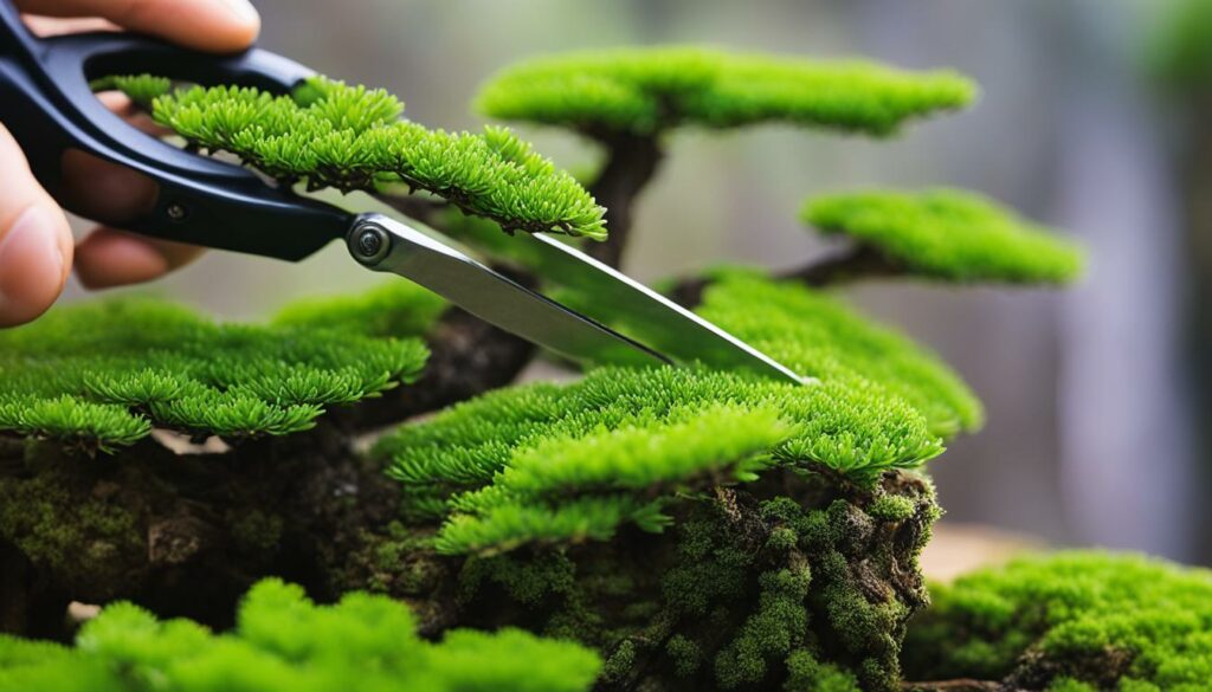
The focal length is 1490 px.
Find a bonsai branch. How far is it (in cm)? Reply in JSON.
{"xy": [621, 189], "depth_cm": 38.7}
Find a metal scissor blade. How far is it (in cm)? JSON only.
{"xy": [488, 291], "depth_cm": 28.8}
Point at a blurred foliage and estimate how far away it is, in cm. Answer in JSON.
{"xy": [713, 91], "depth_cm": 36.8}
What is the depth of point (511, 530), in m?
0.246
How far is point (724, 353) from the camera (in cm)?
30.0
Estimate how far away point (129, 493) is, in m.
0.291
